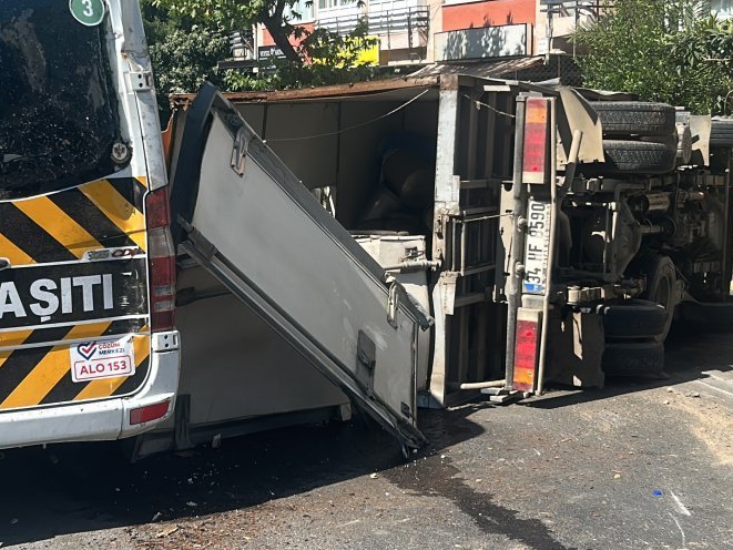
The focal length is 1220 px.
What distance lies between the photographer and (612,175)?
26.8 ft

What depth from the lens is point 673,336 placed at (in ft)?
33.6

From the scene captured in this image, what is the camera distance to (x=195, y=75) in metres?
30.5

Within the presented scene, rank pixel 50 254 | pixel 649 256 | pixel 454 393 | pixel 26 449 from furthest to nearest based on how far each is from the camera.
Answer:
pixel 649 256 > pixel 454 393 > pixel 26 449 > pixel 50 254

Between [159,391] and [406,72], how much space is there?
1060 inches

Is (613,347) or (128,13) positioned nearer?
(128,13)

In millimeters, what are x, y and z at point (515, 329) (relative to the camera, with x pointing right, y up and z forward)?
(904, -334, 7487)

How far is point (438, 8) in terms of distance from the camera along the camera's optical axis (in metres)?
31.6

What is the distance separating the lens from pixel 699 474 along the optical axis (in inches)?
247

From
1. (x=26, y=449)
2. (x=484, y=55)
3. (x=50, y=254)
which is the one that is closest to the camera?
(x=50, y=254)

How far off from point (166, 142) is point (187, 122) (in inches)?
7.4

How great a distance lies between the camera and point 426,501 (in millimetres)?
5777

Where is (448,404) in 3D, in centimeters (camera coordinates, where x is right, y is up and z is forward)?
(50, -79, 755)

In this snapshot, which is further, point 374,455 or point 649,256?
point 649,256

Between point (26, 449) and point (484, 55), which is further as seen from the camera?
point (484, 55)

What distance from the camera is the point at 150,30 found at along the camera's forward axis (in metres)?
34.2

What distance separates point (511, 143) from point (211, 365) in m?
2.61

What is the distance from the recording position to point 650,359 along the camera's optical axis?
26.9 feet

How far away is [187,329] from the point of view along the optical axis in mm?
6087

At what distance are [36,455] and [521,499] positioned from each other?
2584 millimetres

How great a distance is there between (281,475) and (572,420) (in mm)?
1993

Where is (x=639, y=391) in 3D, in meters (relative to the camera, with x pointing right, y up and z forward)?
(1.79, -0.77, 8.11)

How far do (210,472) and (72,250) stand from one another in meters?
1.72
